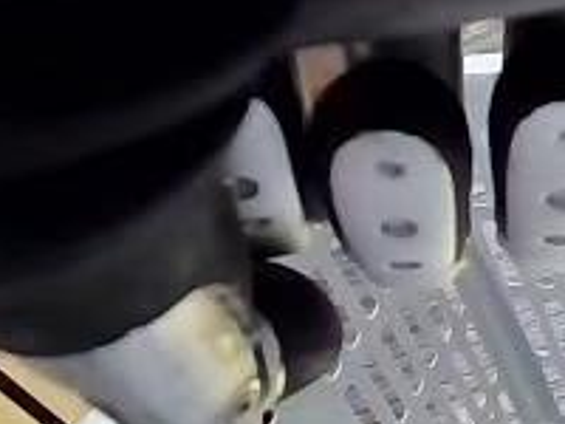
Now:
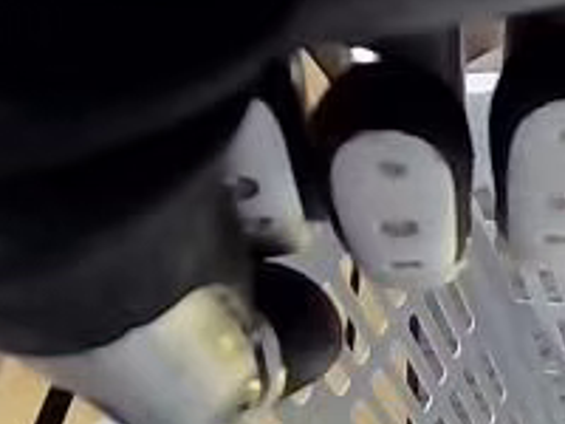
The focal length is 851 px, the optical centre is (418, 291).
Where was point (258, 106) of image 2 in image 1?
on the gripper
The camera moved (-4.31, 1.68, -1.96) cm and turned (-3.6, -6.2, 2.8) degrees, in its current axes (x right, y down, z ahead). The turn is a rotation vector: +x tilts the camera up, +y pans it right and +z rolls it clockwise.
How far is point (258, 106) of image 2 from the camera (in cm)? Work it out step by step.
Same point in image 1: it moves with the camera, so can't triangulate
Estimated depth ≈ 7.7 cm
